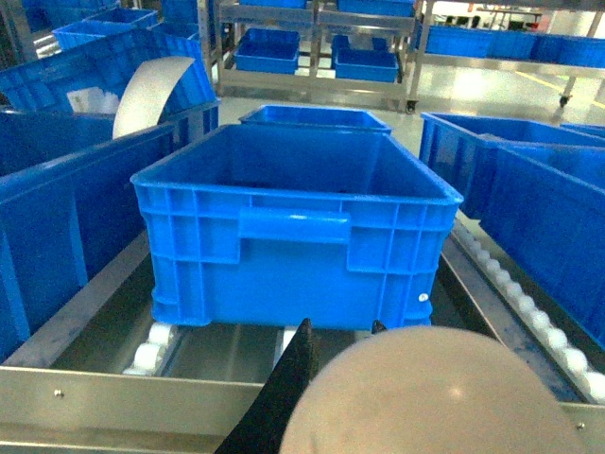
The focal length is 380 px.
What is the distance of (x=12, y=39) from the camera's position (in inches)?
34.33

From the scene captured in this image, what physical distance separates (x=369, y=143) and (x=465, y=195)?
0.247 m

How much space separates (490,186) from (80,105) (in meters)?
0.821

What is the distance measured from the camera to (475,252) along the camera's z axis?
0.651m

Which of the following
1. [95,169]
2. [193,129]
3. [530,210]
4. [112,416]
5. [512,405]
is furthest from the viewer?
[193,129]

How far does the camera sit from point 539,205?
559mm

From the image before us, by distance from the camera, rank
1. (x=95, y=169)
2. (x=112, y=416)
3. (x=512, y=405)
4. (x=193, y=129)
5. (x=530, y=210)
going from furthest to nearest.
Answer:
(x=193, y=129), (x=530, y=210), (x=95, y=169), (x=112, y=416), (x=512, y=405)

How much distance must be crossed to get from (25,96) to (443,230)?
0.842m

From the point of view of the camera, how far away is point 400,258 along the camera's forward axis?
1.220ft

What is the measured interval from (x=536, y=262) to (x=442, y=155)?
452 millimetres

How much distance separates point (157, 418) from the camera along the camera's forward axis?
33.1 cm

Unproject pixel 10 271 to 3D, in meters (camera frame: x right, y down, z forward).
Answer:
(-0.267, 0.035, 0.331)

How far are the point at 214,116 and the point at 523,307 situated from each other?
90.8cm

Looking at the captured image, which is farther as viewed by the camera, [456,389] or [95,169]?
[95,169]

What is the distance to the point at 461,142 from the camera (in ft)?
2.704

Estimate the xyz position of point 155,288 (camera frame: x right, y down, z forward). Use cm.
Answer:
(-16.7, 5.9, 39.9)

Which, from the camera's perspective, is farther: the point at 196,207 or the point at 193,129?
the point at 193,129

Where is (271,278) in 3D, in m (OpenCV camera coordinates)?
(-0.041, 0.046, 0.382)

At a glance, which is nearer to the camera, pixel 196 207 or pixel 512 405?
pixel 512 405

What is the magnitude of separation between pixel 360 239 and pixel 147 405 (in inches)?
9.43

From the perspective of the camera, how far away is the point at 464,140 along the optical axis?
2.636ft

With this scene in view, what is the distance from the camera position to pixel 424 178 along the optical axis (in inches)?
17.19

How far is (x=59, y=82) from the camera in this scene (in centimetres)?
73.5
